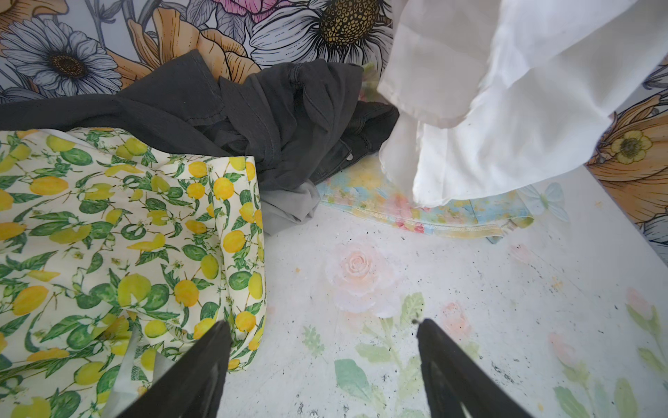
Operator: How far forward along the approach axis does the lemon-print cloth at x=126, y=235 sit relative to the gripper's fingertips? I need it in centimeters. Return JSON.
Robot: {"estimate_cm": 12}
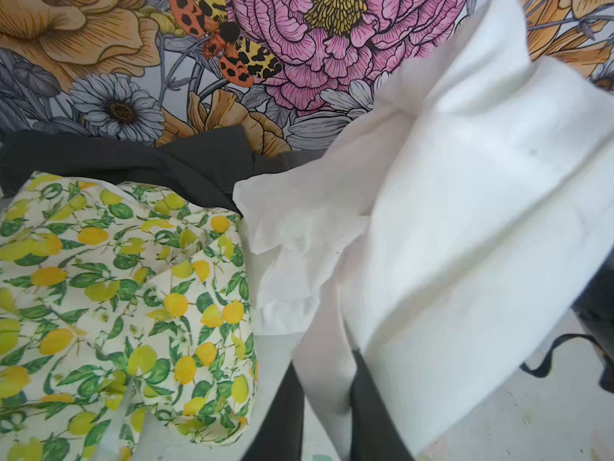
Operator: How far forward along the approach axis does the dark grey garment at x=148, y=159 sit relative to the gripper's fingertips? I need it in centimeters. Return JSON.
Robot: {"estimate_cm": 33}
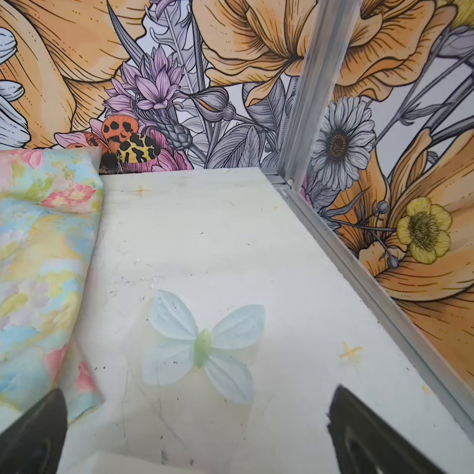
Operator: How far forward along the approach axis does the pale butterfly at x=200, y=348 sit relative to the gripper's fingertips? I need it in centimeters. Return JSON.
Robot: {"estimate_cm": 10}
